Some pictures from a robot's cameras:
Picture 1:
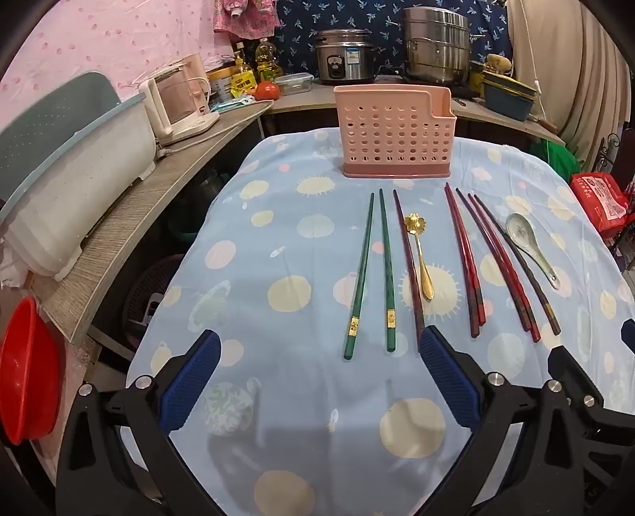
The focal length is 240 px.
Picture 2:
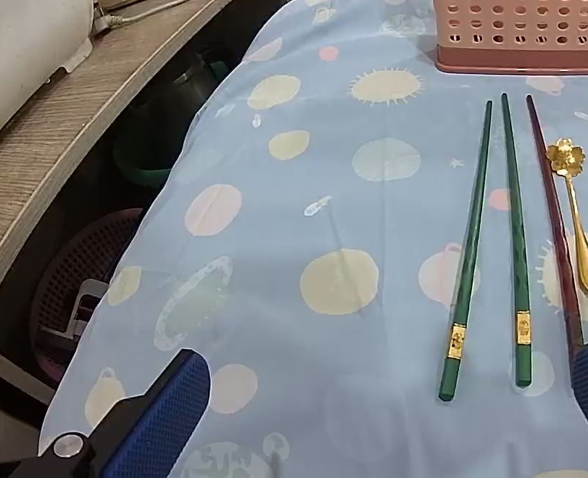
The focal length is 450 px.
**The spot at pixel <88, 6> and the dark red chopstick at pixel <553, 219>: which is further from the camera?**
Ranking the spot at pixel <88, 6> and the dark red chopstick at pixel <553, 219> by depth, the farther comes out as the spot at pixel <88, 6>.

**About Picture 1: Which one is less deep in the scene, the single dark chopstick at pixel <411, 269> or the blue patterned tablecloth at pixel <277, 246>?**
Of the single dark chopstick at pixel <411, 269> and the blue patterned tablecloth at pixel <277, 246>, the one in front from the camera's view is the single dark chopstick.

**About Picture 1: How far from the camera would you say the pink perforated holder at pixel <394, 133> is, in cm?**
Measured from the camera, the pink perforated holder at pixel <394, 133> is 31.3 centimeters away.

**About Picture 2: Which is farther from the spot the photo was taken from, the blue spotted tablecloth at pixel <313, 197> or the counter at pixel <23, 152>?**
Of the blue spotted tablecloth at pixel <313, 197> and the counter at pixel <23, 152>, the camera is farther from the counter.

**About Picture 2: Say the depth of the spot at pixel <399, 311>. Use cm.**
In camera coordinates, the spot at pixel <399, 311> has a depth of 23.3 centimeters.

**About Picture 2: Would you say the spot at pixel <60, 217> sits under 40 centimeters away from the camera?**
no

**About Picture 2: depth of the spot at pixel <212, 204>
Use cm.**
The spot at pixel <212, 204> sits 32.6 centimeters from the camera.

